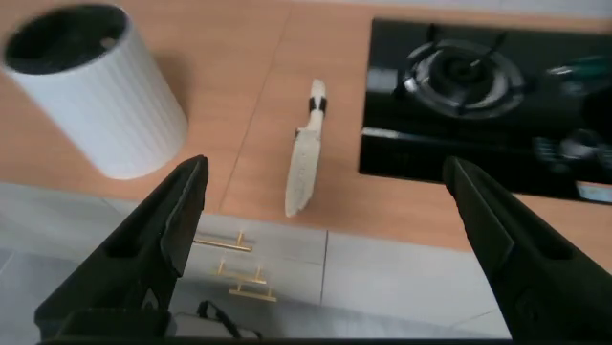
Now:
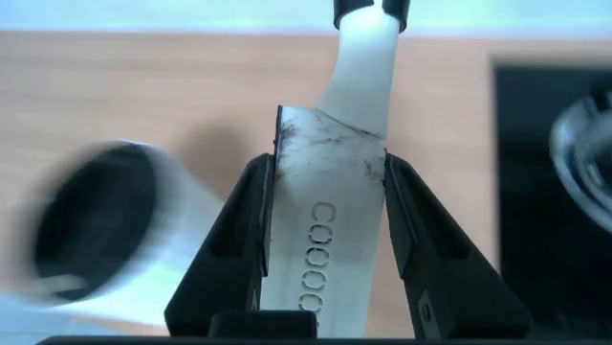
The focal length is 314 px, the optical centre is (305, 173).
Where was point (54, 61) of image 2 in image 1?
out of view
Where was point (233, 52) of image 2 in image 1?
out of view
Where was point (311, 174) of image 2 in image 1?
out of view
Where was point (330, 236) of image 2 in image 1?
out of view
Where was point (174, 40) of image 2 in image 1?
out of view
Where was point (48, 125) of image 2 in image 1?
out of view
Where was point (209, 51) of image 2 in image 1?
out of view
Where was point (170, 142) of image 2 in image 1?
hidden
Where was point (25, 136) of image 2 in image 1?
out of view
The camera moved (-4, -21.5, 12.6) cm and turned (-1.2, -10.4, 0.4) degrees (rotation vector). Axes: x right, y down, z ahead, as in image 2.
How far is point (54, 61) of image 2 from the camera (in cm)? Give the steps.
Match in image 1: out of view, so can't triangulate
Depth ≈ 85.9 cm
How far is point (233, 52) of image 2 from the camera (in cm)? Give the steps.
Match in image 1: out of view, so can't triangulate
Depth ≈ 71.2 cm
